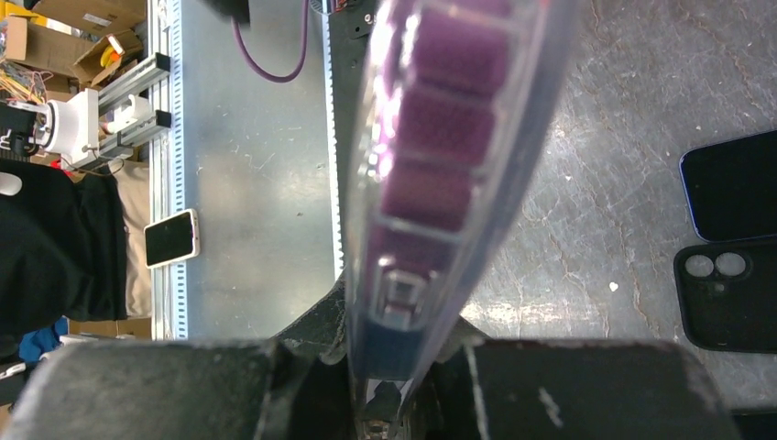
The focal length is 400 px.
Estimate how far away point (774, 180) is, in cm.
26.7
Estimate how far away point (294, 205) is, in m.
0.53
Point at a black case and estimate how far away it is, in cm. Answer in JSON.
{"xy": [729, 312], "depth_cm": 28.0}
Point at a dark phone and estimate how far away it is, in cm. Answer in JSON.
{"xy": [729, 169], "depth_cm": 28.0}
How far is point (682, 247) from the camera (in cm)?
29.9
